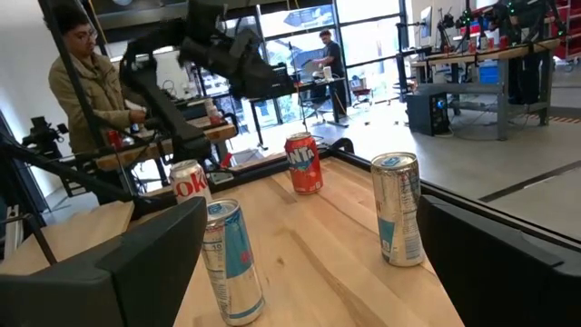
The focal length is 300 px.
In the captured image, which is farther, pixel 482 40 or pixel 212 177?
pixel 482 40

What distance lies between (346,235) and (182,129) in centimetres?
46.9

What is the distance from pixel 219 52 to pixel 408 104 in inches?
132.58

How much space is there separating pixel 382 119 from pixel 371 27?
1425 millimetres

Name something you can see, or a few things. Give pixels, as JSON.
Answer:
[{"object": "tan jacket", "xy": [86, 86]}]

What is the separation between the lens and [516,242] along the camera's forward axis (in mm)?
69

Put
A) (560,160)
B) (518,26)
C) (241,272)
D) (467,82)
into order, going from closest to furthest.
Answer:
(241,272)
(560,160)
(518,26)
(467,82)

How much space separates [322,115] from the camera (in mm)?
4404

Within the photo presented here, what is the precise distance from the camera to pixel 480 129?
129.07 inches

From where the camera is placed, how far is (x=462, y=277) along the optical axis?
0.270 ft

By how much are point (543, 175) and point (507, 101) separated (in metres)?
0.938

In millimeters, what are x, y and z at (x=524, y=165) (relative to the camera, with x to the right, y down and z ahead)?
(1859, 7, 2316)

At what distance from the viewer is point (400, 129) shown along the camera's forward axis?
3.828 meters

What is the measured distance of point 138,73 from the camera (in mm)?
734

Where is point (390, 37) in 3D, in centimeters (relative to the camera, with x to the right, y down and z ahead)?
(153.0, -192.9, 445.3)

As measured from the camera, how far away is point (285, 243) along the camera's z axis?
469mm

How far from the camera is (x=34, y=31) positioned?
3.046 metres

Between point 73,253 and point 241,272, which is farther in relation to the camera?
point 73,253
